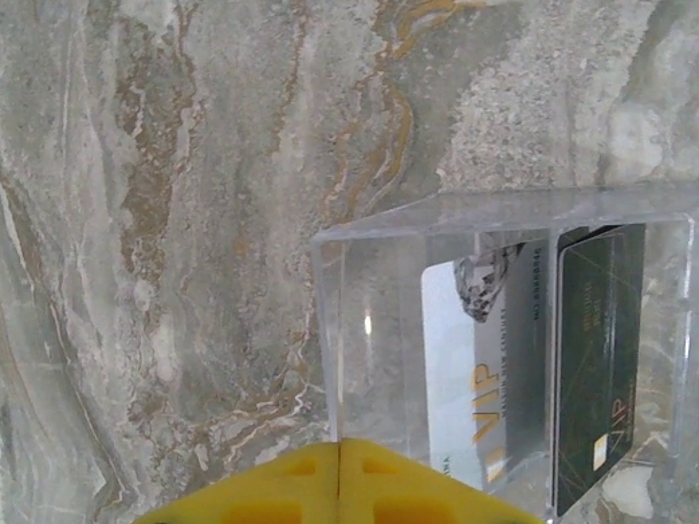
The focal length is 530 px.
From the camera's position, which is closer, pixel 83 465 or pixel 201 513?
pixel 201 513

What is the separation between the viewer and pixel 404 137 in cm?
20.2

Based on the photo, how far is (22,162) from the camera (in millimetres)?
271

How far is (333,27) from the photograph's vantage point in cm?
20.0

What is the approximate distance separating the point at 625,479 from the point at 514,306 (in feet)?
0.328

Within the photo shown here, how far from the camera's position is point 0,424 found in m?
0.336

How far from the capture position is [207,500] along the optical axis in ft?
0.222

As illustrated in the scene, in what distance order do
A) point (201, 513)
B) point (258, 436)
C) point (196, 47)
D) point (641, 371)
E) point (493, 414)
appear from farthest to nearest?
point (258, 436)
point (196, 47)
point (641, 371)
point (493, 414)
point (201, 513)

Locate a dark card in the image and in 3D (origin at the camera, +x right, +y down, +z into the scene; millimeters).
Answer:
[599, 355], at (78, 29, 165)

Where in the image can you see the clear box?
(344,329)

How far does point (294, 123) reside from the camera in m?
0.215

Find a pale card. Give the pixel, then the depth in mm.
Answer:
(474, 381), 162 mm

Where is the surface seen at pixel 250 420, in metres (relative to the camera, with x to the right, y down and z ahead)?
(-0.050, 0.080, 0.262)

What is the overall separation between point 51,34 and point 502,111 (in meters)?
0.210

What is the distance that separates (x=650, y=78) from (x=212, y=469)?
0.264m

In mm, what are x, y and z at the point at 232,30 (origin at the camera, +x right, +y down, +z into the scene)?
(-48, -94, 214)

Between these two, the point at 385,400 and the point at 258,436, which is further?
the point at 258,436

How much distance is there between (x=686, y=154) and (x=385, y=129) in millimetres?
101

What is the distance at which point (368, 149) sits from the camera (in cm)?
20.8

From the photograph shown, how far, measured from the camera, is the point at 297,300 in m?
0.235
